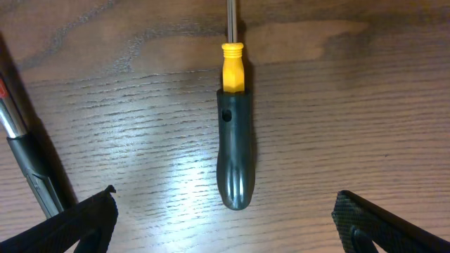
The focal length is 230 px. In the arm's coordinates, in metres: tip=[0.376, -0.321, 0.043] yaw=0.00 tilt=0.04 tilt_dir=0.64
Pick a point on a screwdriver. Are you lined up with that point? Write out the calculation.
Screwdriver: pixel (235, 157)
Going straight down, the gripper lands at: (221, 160)
Gap right in the image: about 0.008 m
Gap up in the image: about 0.004 m
Image right, in the arm's axes = (cos(yaw), sin(yaw)) = (cos(0.00), sin(0.00)) = (1.000, 0.000)
Image up, in the arm's axes = (-sin(yaw), cos(yaw)) = (0.000, 1.000)
Move = gap right * image right + gap up * image up = 0.008 * (1.000, 0.000) + 0.004 * (0.000, 1.000) = (0.008, 0.004) m
Goal = tip + move = (0.376, -0.321) + (0.008, 0.004) = (0.384, -0.317) m
Distance to move = sqrt(0.008^2 + 0.004^2) = 0.009 m
Lined up (within 0.02 m)? 0.009 < 0.02, so yes
